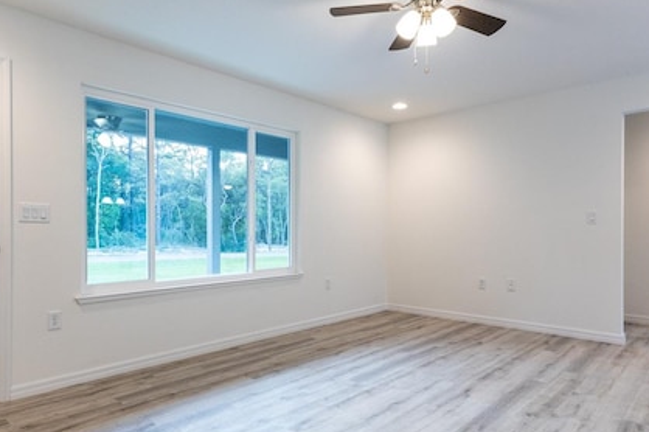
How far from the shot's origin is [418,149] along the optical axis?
5583mm

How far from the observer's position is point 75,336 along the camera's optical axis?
302 centimetres

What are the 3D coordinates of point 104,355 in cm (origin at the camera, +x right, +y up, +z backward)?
(-163, -104, -315)

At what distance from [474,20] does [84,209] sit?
9.35ft

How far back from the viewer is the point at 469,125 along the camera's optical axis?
5151 millimetres

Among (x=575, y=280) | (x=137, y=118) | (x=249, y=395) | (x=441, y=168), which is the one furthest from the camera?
(x=441, y=168)

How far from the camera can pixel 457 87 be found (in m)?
4.40

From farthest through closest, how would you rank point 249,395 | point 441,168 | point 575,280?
1. point 441,168
2. point 575,280
3. point 249,395

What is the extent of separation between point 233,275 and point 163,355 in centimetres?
96

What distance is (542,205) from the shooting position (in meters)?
4.60

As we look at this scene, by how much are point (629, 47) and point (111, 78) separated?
3980mm

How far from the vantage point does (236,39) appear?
328 centimetres

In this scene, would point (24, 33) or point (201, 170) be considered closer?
point (24, 33)

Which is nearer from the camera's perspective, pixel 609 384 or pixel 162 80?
pixel 609 384

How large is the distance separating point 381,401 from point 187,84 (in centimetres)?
296

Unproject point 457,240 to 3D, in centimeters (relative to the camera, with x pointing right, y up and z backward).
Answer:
(160, -30, -520)

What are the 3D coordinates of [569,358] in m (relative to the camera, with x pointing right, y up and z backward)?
(2.08, -1.21, -3.62)

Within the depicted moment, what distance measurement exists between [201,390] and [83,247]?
1.34m

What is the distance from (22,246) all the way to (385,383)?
8.60ft

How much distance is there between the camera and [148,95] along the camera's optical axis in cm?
350

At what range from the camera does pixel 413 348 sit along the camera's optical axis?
3892mm

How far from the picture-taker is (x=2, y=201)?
2.75m

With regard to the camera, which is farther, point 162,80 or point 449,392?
point 162,80
